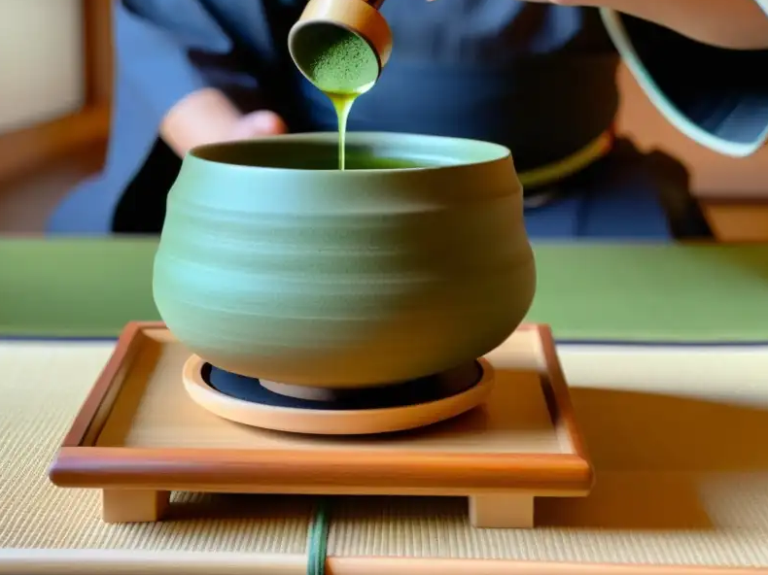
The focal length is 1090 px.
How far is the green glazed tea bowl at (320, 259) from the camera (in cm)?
49.8
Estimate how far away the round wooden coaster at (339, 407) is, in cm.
52.9
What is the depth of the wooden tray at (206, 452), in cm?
48.2
